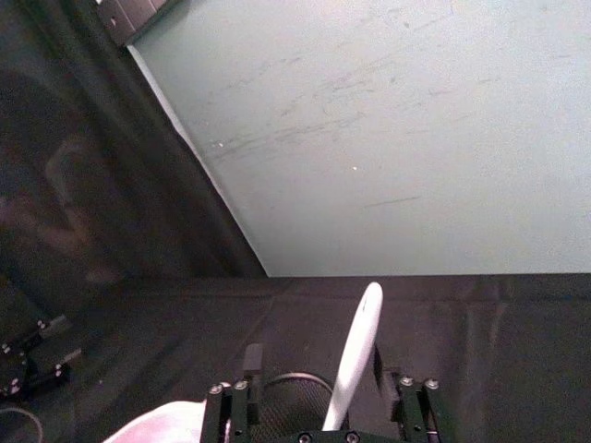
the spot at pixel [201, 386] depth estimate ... 43.7 cm
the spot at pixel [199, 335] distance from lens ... 53.0 cm
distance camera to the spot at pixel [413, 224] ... 76.1 cm
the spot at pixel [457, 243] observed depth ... 73.4 cm
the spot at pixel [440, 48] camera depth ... 55.9 cm
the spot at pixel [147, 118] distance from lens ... 88.8 cm
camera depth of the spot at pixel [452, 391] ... 29.9 cm
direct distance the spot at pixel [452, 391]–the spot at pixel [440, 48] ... 49.4 cm
